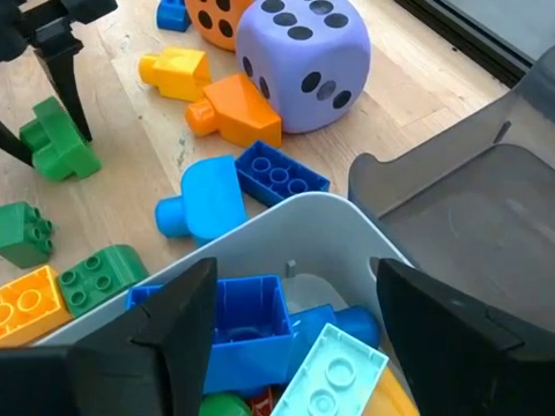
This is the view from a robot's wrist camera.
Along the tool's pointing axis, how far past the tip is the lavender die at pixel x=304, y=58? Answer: approximately 16.8 centimetres
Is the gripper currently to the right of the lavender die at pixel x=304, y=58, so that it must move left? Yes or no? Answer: no
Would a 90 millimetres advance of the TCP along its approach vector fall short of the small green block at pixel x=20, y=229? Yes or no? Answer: yes
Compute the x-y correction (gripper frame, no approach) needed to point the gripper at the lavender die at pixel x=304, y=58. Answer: 1.6 centimetres right; 6.3 centimetres up
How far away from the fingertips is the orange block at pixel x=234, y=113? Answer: approximately 19.4 centimetres
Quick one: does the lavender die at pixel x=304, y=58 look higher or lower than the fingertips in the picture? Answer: higher
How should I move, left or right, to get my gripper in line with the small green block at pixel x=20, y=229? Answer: left
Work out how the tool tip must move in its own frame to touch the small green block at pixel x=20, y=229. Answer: 16.3 centimetres left; 3.7 centimetres down; 11.7 centimetres forward
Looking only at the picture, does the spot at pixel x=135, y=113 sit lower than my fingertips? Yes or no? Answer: no
